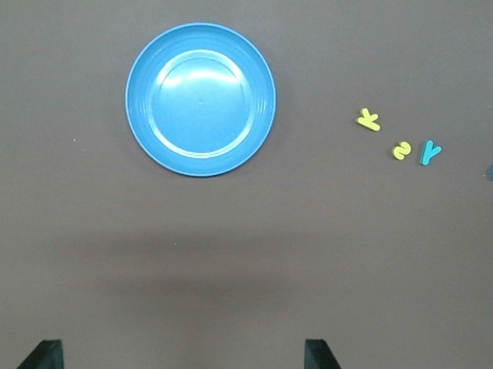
Camera distance of the blue plate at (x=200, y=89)? Use centimetres. Reply in plain English. From where the picture was taken, the blue plate is about 55.1 centimeters away.
What vertical correction in the tool frame aligns the tool tip with the blue plate? Use centimetres. Reply in plain English. In the eye-in-hand camera, the up/down gap between the gripper's aim and the blue plate is 16.9 centimeters up.
